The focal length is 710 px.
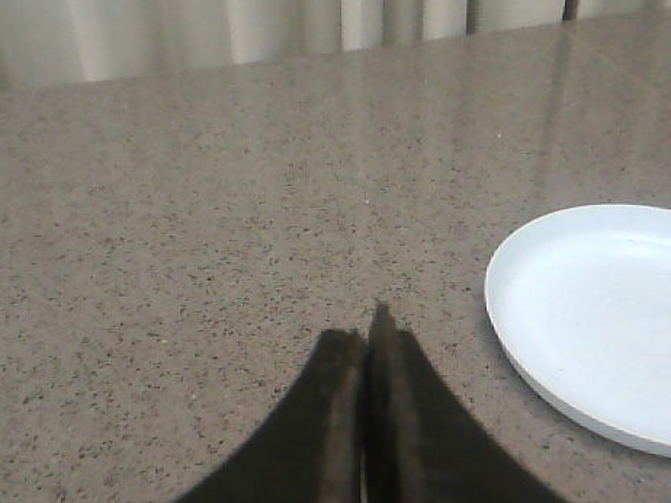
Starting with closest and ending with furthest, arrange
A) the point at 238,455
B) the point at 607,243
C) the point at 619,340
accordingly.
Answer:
the point at 238,455
the point at 619,340
the point at 607,243

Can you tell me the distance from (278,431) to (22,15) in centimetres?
64.5

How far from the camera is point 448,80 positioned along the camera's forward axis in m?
0.64

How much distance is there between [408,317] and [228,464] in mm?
326

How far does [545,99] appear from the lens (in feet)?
1.99

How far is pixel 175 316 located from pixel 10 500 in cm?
12.2

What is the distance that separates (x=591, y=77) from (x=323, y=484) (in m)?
0.64

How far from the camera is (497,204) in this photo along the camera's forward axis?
1.582ft

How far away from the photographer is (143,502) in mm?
315

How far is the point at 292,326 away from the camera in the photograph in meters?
0.40

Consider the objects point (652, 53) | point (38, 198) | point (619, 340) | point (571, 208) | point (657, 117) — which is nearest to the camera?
point (619, 340)

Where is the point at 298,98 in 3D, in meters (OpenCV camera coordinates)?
(-0.033, -0.135, 0.622)

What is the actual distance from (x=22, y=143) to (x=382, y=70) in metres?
0.32

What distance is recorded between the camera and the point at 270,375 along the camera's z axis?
0.37m

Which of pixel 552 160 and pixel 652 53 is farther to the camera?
pixel 652 53

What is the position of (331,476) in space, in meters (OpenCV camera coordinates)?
(0.000, 0.022, 0.072)

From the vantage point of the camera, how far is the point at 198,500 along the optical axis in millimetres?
67

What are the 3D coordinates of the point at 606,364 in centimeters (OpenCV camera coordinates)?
(13.8, 5.7, 36.1)

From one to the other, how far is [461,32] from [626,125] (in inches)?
9.27

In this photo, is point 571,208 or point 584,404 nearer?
point 584,404

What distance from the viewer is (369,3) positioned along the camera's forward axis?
67.8 centimetres

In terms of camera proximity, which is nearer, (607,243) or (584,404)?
(584,404)

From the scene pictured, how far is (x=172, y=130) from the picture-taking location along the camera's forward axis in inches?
22.90
